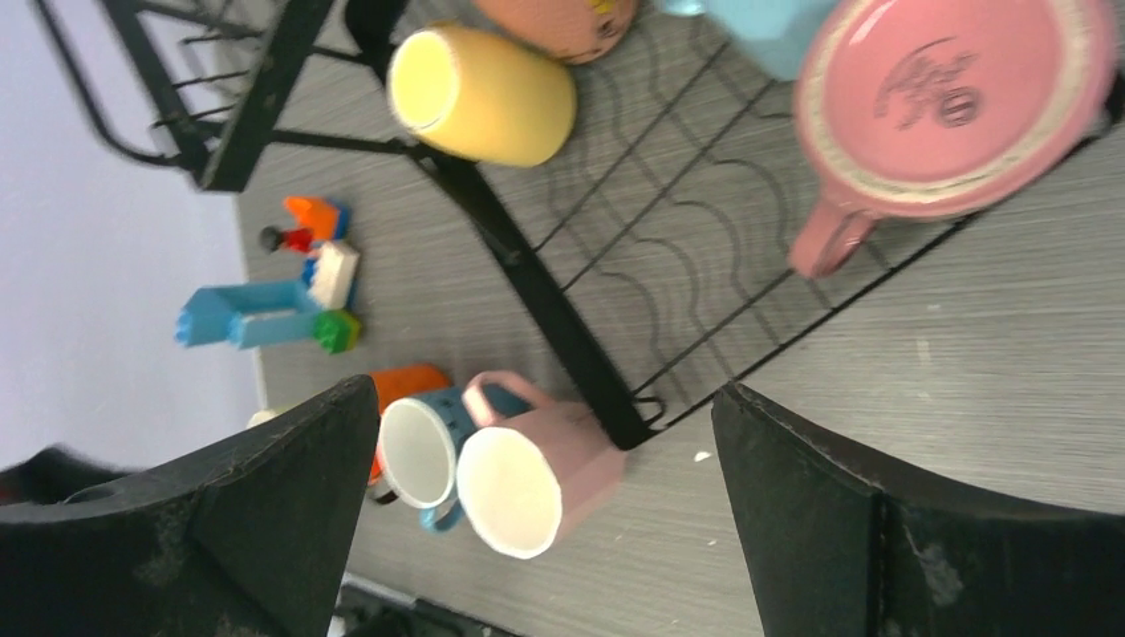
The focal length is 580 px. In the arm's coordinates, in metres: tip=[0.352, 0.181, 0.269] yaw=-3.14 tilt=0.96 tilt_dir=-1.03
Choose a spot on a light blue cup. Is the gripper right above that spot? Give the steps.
Light blue cup: at (427, 427)
Spot straight below the gripper: (781, 325)
Gap right in the image ≈ -0.235 m
Gap up in the image ≈ -0.086 m
Image right, in the arm's axes = (cos(yaw), sin(yaw)) = (cos(-3.14), sin(-3.14)) = (-1.000, -0.002)
Image up, in the arm's axes = (-sin(yaw), cos(yaw)) = (0.002, -1.000)
Move = gap right × image right + gap up × image up = -0.235 × (-1.000, -0.002) + (-0.086) × (0.002, -1.000) = (0.235, 0.086) m
New position = tip + move = (0.352, 0.181) + (0.235, 0.086) = (0.587, 0.267) m
Distance to move = √(0.235² + 0.086²) = 0.250 m
Lined up (within 0.02 m)? 0.250 ≥ 0.02, so no
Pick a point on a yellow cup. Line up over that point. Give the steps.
Yellow cup: at (482, 96)
Spot straight below the gripper: (781, 325)
Gap right in the image ≈ -0.145 m
Gap up in the image ≈ 0.131 m
Image right, in the arm's axes = (cos(yaw), sin(yaw)) = (cos(-3.14), sin(-3.14)) = (-1.000, -0.002)
Image up, in the arm's axes = (-sin(yaw), cos(yaw)) = (0.002, -1.000)
Move = gap right × image right + gap up × image up = -0.145 × (-1.000, -0.002) + 0.131 × (0.002, -1.000) = (0.145, -0.131) m
New position = tip + move = (0.352, 0.181) + (0.145, -0.131) = (0.497, 0.050) m
Distance to move = √(0.145² + (-0.131)²) = 0.195 m
Lined up already (within 0.02 m)? 0.195 ≥ 0.02, so no
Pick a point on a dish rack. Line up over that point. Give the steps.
Dish rack: at (681, 155)
Spot straight below the gripper: (781, 325)
Gap right in the image ≈ -0.064 m
Gap up in the image ≈ 0.103 m
Image right, in the arm's axes = (cos(yaw), sin(yaw)) = (cos(-3.14), sin(-3.14)) = (-1.000, -0.002)
Image up, in the arm's axes = (-sin(yaw), cos(yaw)) = (0.002, -1.000)
Move = gap right × image right + gap up × image up = -0.064 × (-1.000, -0.002) + 0.103 × (0.002, -1.000) = (0.064, -0.103) m
New position = tip + move = (0.352, 0.181) + (0.064, -0.103) = (0.416, 0.078) m
Distance to move = √(0.064² + (-0.103)²) = 0.121 m
Lined up already (within 0.02 m)? 0.121 ≥ 0.02, so no
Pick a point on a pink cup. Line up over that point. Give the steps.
Pink cup: at (540, 465)
Spot straight below the gripper: (781, 325)
Gap right in the image ≈ -0.119 m
Gap up in the image ≈ -0.087 m
Image right, in the arm's axes = (cos(yaw), sin(yaw)) = (cos(-3.14), sin(-3.14)) = (-1.000, -0.002)
Image up, in the arm's axes = (-sin(yaw), cos(yaw)) = (0.002, -1.000)
Move = gap right × image right + gap up × image up = -0.119 × (-1.000, -0.002) + (-0.087) × (0.002, -1.000) = (0.119, 0.087) m
New position = tip + move = (0.352, 0.181) + (0.119, 0.087) = (0.471, 0.268) m
Distance to move = √(0.119² + 0.087²) = 0.147 m
Lined up already (within 0.02 m)? 0.147 ≥ 0.02, so no
